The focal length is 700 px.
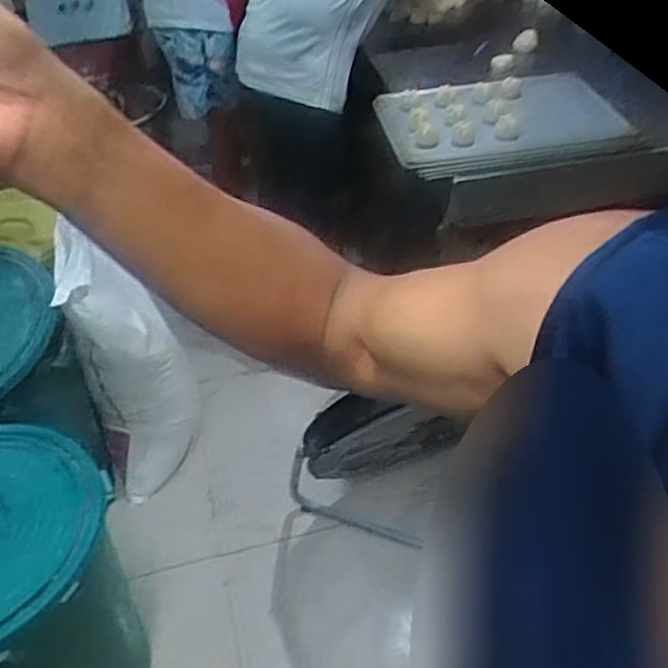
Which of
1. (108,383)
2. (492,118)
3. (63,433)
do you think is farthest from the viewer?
(108,383)

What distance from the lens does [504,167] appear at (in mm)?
1272

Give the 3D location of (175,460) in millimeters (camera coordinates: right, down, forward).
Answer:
(-391, 313, 1738)

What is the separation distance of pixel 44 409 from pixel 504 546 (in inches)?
40.45

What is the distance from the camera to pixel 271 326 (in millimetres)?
429

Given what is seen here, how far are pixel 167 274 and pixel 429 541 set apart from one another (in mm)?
1325

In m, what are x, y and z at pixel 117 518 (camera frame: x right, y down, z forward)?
(-0.514, 0.439, 1.669)

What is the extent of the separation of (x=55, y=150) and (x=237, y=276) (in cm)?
11.8

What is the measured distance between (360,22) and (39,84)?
1.53 meters

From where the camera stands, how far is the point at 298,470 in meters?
1.57

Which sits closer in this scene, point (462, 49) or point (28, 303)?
point (28, 303)

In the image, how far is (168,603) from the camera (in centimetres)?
148.2

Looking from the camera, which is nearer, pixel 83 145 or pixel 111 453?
pixel 83 145

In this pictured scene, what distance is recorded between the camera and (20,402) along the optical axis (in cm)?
138.8

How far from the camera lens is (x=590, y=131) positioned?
1.35 metres

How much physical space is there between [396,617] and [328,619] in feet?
0.47

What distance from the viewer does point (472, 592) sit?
1498mm

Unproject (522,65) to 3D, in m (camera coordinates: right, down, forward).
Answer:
(0.411, -0.583, 1.530)

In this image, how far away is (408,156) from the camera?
1305mm

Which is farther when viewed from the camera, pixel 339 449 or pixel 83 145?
pixel 339 449

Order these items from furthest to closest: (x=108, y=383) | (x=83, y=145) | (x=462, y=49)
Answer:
(x=462, y=49) > (x=108, y=383) > (x=83, y=145)

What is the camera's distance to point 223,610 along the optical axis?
4.880 ft

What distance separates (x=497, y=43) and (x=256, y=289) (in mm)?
1490
